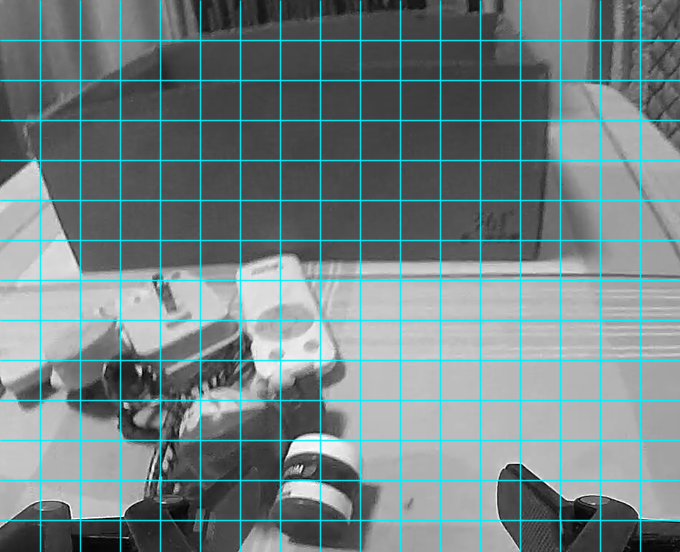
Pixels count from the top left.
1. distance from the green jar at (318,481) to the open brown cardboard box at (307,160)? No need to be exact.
8 in
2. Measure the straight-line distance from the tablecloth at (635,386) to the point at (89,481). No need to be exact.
11 in
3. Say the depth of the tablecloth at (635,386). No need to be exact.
9 in
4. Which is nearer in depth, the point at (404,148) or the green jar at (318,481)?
The green jar at (318,481)
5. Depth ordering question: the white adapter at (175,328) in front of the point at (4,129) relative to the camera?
Yes
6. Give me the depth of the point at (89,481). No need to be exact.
9 in
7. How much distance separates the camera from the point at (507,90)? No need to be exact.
11 in
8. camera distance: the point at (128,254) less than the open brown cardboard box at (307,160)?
No
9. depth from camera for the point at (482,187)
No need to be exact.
12 in
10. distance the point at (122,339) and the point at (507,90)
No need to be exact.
10 in
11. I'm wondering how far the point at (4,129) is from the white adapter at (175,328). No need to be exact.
49 in
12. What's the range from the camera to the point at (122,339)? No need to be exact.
11 in
